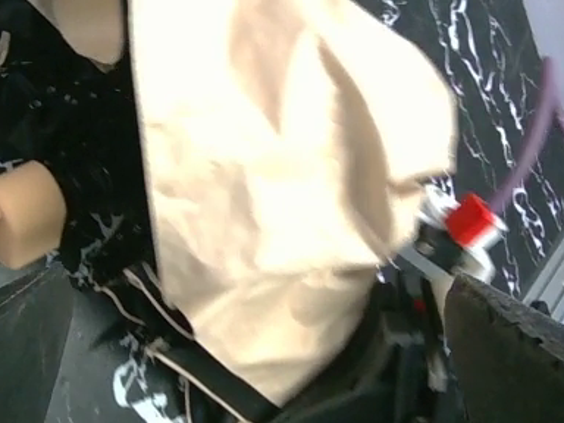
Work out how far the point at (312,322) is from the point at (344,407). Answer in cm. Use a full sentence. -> The 3D distance between the point at (312,322) and the point at (344,407) comes to 5.1 cm.
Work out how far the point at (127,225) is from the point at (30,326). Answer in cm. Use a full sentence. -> The 3D distance between the point at (127,225) and the point at (30,326) comes to 19.8 cm.
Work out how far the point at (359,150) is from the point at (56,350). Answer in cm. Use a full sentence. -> The 3D distance between the point at (359,150) and the point at (56,350) comes to 9.7 cm.
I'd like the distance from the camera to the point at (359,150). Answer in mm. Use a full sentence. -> The point at (359,150) sits 183 mm from the camera.
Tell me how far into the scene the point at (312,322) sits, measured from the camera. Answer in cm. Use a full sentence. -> The point at (312,322) sits 32.0 cm from the camera.
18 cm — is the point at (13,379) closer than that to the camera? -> Yes.
